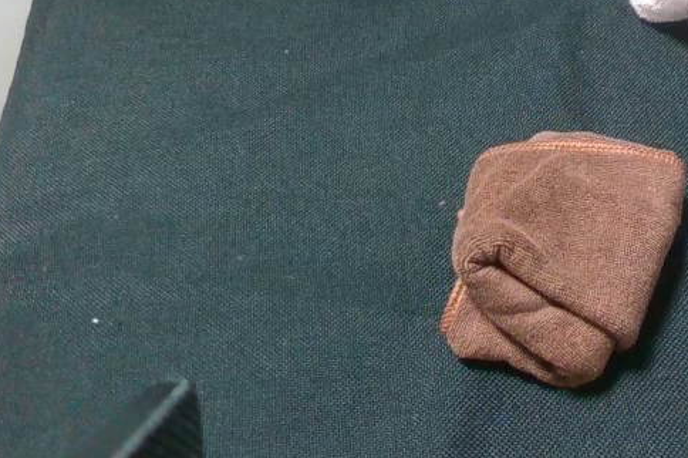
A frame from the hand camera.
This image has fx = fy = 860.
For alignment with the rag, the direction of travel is right.
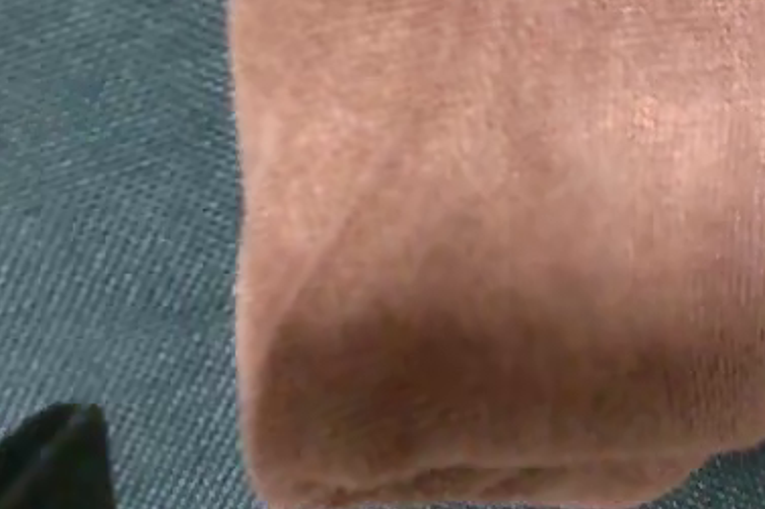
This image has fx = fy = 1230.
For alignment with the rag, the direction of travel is right.
